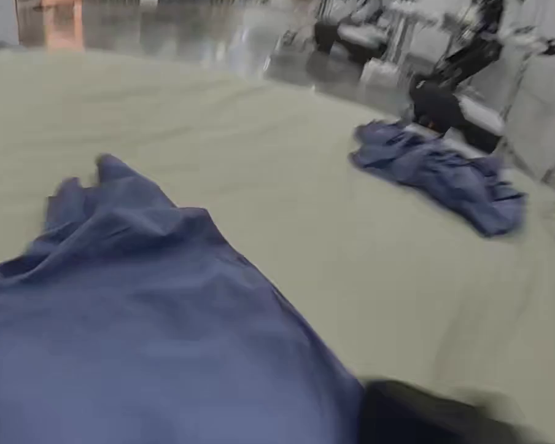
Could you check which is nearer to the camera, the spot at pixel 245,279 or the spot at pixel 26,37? the spot at pixel 245,279
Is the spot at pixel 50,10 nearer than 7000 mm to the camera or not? yes
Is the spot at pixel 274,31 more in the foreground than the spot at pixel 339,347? no
